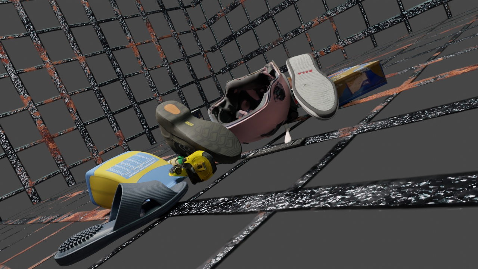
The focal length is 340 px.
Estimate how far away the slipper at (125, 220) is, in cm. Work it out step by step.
Opposite edges: (54, 257), (187, 182)
Actual size across the line of sight ≈ 28.2 cm
Size in pixels = √((187 − 54)² + (257 − 182)²) = 153 px
Depth = focal length × actual size / size in pixels = 340 × 28.2 / 153 = 62.7 cm
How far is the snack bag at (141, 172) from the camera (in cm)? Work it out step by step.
Opposite edges: (89, 195), (172, 165)
Actual size across the line of sight ≈ 22.1 cm
Size in pixels = √((172 − 89)² + (195 − 165)²) = 88 px
Depth = focal length × actual size / size in pixels = 340 × 22.1 / 88 = 85.4 cm
